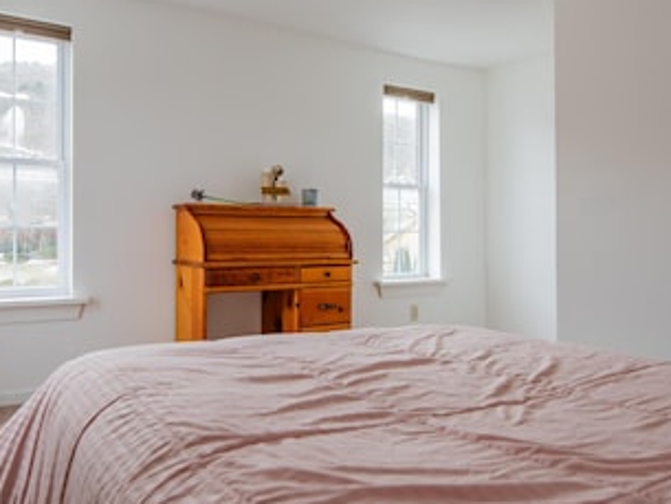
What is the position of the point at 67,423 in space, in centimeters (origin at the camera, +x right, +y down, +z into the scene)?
(-53, 34, 115)

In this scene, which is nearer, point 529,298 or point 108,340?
point 108,340

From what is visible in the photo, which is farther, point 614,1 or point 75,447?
point 614,1

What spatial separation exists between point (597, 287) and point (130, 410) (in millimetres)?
3054

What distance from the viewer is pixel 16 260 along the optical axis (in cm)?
332

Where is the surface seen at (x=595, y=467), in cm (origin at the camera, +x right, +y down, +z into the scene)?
(35, 29, 84)

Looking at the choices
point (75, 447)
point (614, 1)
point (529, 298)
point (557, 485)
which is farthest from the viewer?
point (529, 298)

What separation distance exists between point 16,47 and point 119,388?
9.60 feet

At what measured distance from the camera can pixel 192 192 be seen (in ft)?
12.5

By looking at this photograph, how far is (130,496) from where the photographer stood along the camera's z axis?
768mm

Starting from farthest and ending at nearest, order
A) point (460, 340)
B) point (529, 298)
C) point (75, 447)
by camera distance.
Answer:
point (529, 298), point (460, 340), point (75, 447)

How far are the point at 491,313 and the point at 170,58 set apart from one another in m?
3.47

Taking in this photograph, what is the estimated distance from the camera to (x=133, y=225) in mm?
3616

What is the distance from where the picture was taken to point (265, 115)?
4.18 m

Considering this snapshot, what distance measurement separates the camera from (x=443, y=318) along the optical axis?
5.15 meters

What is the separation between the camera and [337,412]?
1.08 metres

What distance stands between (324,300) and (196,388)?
267 cm

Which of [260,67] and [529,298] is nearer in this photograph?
[260,67]

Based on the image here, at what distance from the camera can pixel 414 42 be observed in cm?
464

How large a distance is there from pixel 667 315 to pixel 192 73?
122 inches

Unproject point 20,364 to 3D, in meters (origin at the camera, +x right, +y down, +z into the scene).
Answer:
(-1.78, 0.63, 3.24)

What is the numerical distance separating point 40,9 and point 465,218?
3.63 metres

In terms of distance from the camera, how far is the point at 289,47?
4281 mm
